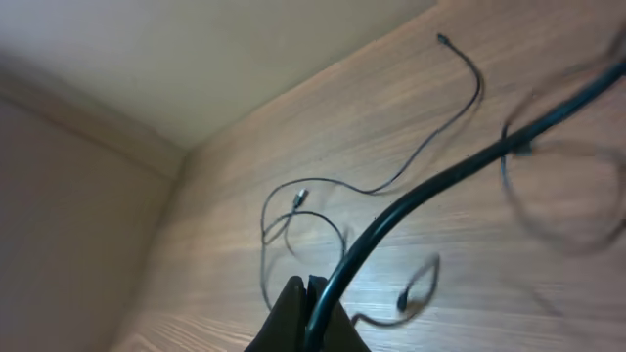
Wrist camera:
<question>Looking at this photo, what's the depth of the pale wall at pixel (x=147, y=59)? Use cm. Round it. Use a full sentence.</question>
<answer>The camera's distance to the pale wall at pixel (x=147, y=59) comes out to 74 cm.</answer>
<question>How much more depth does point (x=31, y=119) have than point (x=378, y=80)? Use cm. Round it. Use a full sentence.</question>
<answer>Seen from the camera, point (x=31, y=119) lies further off than point (x=378, y=80) by about 26 cm.</answer>
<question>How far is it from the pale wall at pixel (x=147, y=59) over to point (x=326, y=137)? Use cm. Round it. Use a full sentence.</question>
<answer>The real-world distance between the pale wall at pixel (x=147, y=59) and point (x=326, y=137) is approximately 49 cm.</answer>
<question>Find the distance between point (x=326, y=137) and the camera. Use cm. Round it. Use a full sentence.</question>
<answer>Point (x=326, y=137) is at a depth of 56 cm.</answer>
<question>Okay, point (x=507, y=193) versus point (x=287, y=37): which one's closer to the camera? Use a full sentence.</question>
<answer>The nearer to the camera, of point (x=507, y=193) and point (x=287, y=37), is point (x=507, y=193).</answer>
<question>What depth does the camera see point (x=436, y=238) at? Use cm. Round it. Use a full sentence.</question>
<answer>From where the picture was taken, point (x=436, y=238) is about 34 cm away.</answer>
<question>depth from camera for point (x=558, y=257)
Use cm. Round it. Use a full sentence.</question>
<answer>In this image, the depth of point (x=558, y=257) is roughly 26 cm.</answer>
